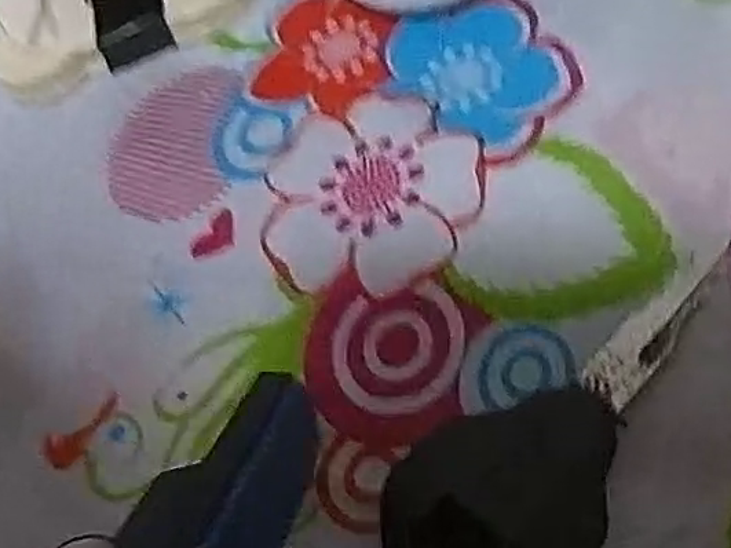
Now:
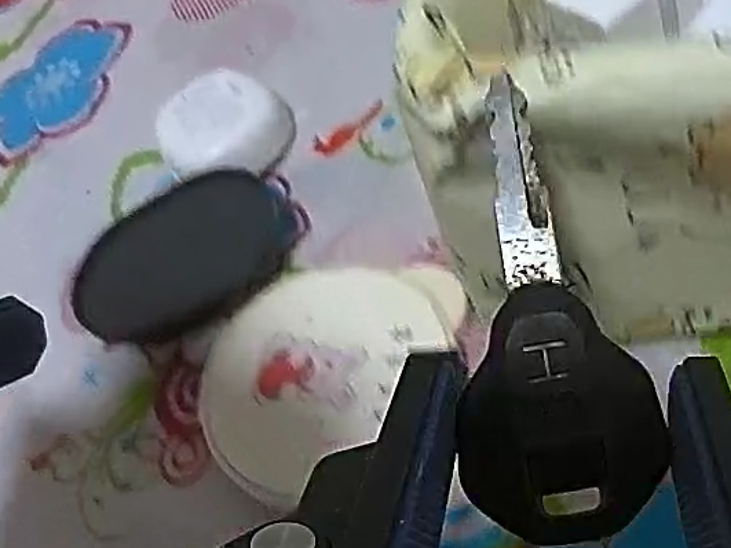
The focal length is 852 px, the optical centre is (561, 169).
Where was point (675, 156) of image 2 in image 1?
out of view
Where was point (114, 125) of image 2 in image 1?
out of view
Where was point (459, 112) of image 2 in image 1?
out of view
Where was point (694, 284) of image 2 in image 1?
out of view
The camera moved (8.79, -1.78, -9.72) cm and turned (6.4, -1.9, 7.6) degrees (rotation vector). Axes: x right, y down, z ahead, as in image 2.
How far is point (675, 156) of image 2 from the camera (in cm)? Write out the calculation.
In image 1: out of view, so can't triangulate
Estimated depth ≈ 14.9 cm
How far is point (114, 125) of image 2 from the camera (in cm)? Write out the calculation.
In image 1: out of view, so can't triangulate
Estimated depth ≈ 31.3 cm
